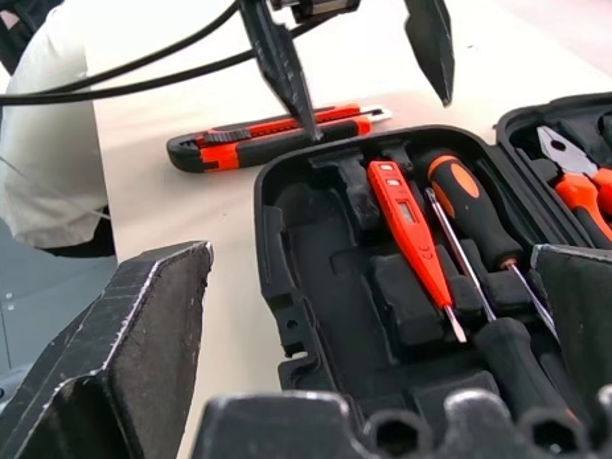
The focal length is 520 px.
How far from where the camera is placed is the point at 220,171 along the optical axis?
34.8cm

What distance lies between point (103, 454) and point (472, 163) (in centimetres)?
27.9

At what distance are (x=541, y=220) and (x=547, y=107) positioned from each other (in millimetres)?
104

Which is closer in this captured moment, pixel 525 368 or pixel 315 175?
pixel 525 368

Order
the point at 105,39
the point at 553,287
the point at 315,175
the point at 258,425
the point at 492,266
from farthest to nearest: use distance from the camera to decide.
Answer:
the point at 105,39, the point at 315,175, the point at 492,266, the point at 553,287, the point at 258,425

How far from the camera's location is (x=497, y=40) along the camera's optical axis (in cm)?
45.1

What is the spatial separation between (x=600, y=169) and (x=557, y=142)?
0.04 m

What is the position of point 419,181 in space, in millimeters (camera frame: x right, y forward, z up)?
(67, 303, 28)

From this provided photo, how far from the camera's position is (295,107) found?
25.7cm

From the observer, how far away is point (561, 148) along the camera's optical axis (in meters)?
0.31

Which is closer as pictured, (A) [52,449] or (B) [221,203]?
(A) [52,449]

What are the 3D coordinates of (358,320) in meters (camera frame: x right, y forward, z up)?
(0.026, 0.248, -0.043)

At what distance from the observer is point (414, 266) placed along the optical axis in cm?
25.0

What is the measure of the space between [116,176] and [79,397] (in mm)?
319

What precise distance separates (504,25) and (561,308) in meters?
0.45

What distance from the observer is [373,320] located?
247 mm

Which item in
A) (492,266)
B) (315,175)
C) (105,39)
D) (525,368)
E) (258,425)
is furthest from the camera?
(105,39)

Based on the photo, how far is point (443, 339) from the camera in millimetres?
226

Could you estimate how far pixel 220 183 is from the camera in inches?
13.48

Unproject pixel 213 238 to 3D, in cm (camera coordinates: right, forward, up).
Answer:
(-5.2, 30.6, -0.5)

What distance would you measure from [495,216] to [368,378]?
11.0cm

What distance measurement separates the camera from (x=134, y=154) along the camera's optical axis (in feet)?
1.23

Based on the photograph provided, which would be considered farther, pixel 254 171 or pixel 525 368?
pixel 254 171
